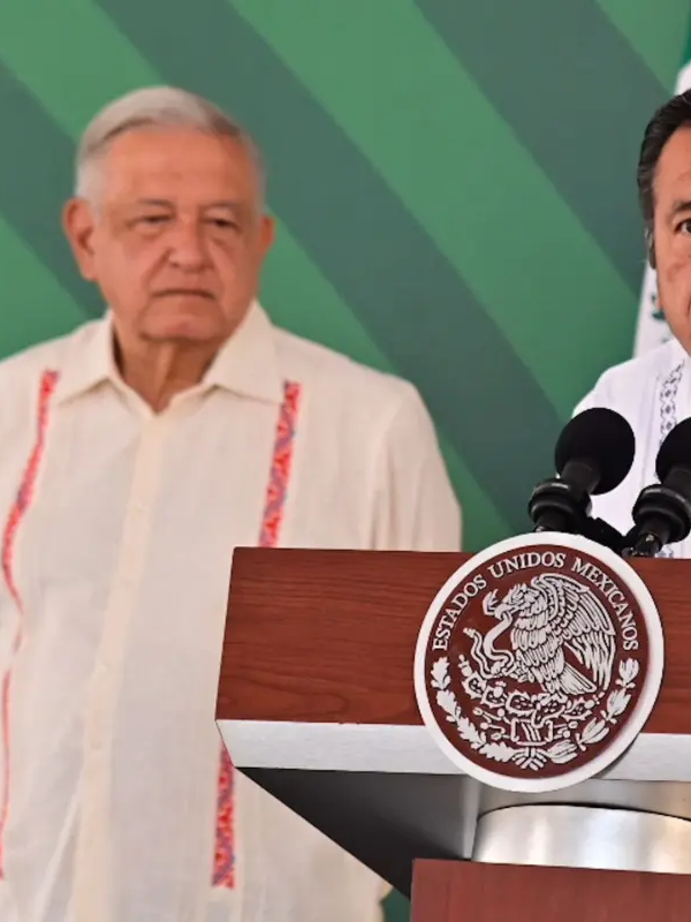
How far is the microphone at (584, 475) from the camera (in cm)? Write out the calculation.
Edge pixels: (598, 407), (599, 543)
Physical size across the view ≈ 8.5 cm
Size in the image = √((599 − 598)² + (543 − 407)²) = 136 px
Focal length ≈ 10230 px
Depth = focal length × physical size / size in the image = 10230 × 8.5 / 136 = 639.4 cm
